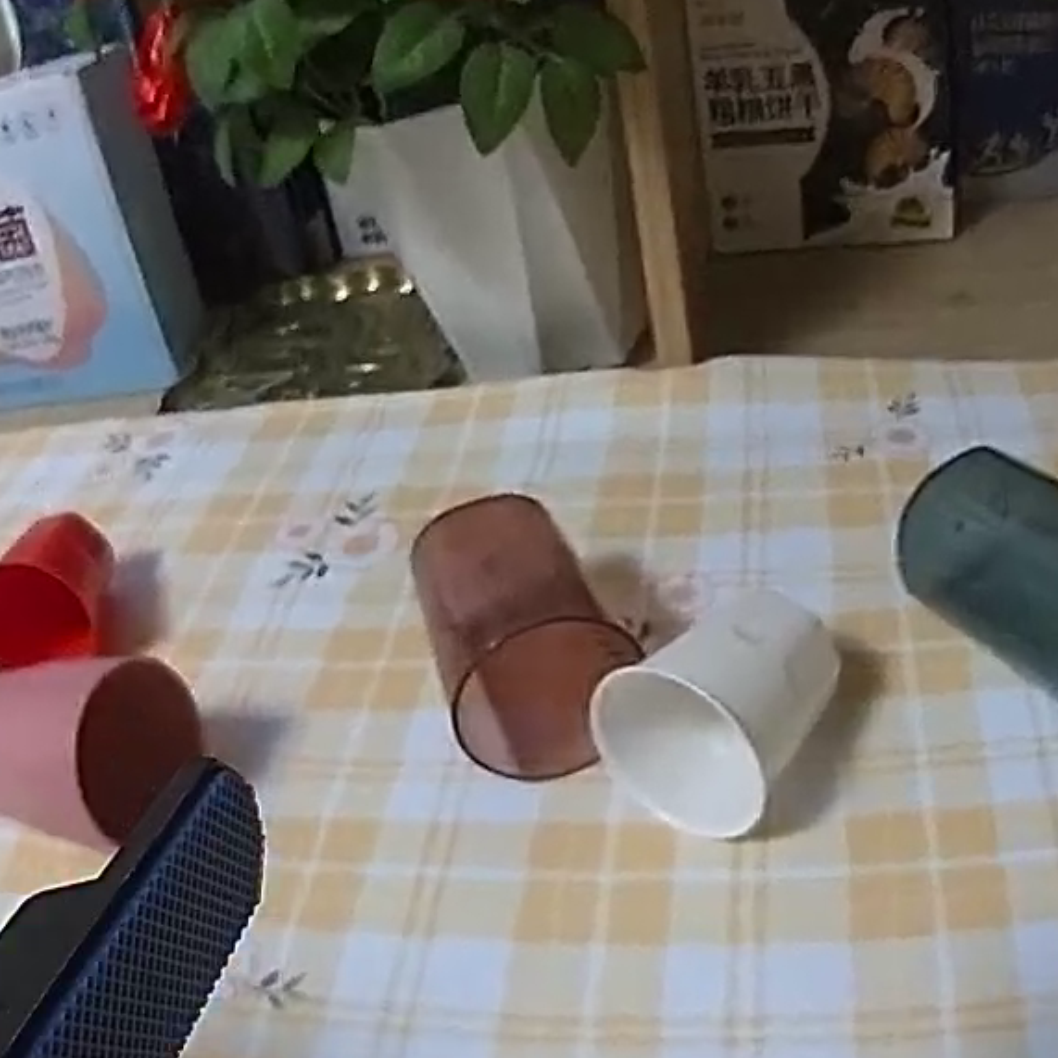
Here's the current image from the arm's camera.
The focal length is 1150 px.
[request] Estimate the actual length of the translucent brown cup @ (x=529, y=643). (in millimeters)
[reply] 107 millimetres
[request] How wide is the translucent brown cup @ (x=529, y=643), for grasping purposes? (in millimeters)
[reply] 59 millimetres
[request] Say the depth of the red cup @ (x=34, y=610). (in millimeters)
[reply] 459 millimetres
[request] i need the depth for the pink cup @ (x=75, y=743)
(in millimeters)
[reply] 333 millimetres
